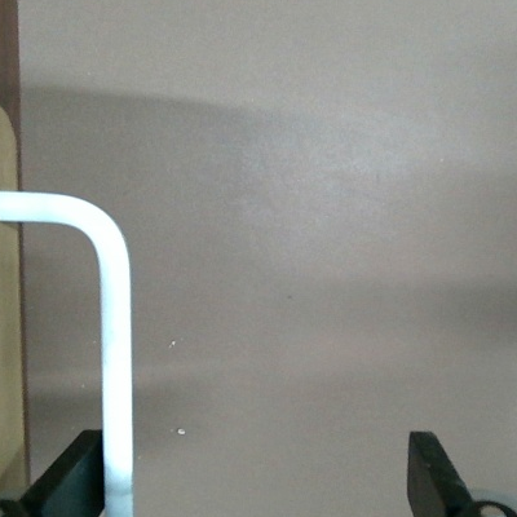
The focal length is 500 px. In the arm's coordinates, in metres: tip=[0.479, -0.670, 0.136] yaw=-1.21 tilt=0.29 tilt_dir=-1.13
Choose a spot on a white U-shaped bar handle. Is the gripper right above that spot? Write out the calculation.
White U-shaped bar handle: pixel (18, 207)
Spot straight below the gripper: (208, 365)
Gap right in the picture: about -0.065 m
Gap up in the picture: about 0.083 m
Picture right, in the arm's axes = (cos(yaw), sin(yaw)) = (cos(-1.21), sin(-1.21)) = (0.353, -0.936)
Picture up, in the arm's axes = (-sin(yaw), cos(yaw)) = (0.936, 0.353)
Move = gap right * picture right + gap up * picture up = -0.065 * (0.353, -0.936) + 0.083 * (0.936, 0.353) = (0.055, 0.090) m
Target = tip + move = (0.479, -0.670) + (0.055, 0.090) = (0.534, -0.580) m
Distance to move = sqrt(0.055^2 + 0.090^2) = 0.105 m
Lined up (within 0.02 m)? 0.105 >= 0.02, so no
